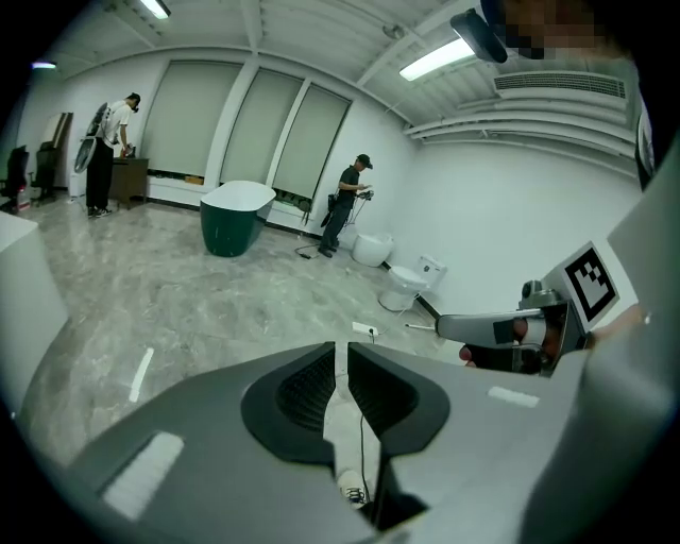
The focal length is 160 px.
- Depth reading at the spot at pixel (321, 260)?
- Roughly 215 cm from the viewpoint.
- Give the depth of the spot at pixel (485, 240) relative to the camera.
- About 148 cm.
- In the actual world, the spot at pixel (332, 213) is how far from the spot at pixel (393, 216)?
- ~139 cm
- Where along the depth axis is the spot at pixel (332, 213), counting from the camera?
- About 220 cm.
